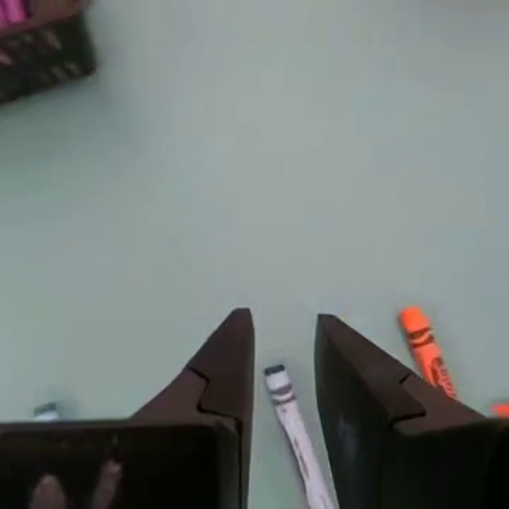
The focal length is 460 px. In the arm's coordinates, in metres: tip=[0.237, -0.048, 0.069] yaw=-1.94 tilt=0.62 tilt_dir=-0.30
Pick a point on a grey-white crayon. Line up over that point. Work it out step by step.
Grey-white crayon: at (293, 426)
Spot straight below the gripper: (281, 348)
Error right in the picture ≈ 0.004 m
Error up in the picture ≈ -0.026 m
Picture right, in the arm's axes = (cos(yaw), sin(yaw)) = (cos(-1.94), sin(-1.94)) = (-0.361, -0.933)
Picture up, in the arm's axes = (-sin(yaw), cos(yaw)) = (0.933, -0.361)
Move = error right × picture right + error up × picture up = 0.004 × (-0.361, -0.933) + (-0.026) × (0.933, -0.361) = (-0.026, 0.006) m
New position = tip + move = (0.237, -0.048) + (-0.026, 0.006) = (0.211, -0.042) m
Distance to move = √((-0.026)² + 0.006²) = 0.027 m
Lined up to begin with (within 0.02 m)? 0.027 ≥ 0.02, so no
